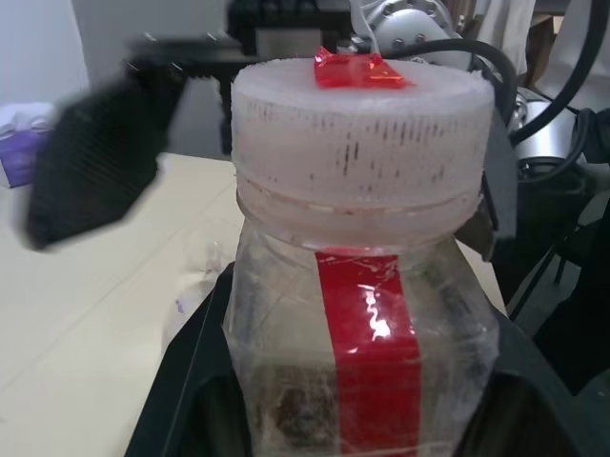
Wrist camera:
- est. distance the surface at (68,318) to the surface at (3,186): 347 millimetres
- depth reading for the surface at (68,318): 332 millimetres
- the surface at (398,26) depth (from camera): 197 millimetres
